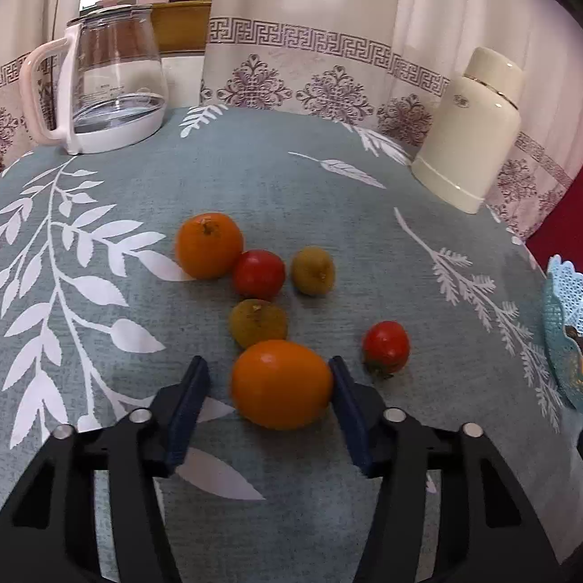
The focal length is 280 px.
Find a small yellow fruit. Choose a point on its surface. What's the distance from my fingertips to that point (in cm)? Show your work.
Where the fingertips would meet: pixel (265, 365), depth ≈ 13.1 cm
Small yellow fruit: pixel (311, 268), depth ≈ 15.1 cm
Forward = object depth - fingertip depth = 15.1 - 13.1 = 2.0 cm
Right of the fingertips ≈ 2.6 cm
Down from the fingertips ≈ -4.9 cm
Total distance = √(forward² + right² + down²) = √(2.0² + 2.6² + (-4.9)²) = 5.9 cm
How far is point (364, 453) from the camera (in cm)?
6.6
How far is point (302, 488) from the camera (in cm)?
9.6
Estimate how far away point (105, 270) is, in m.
0.150
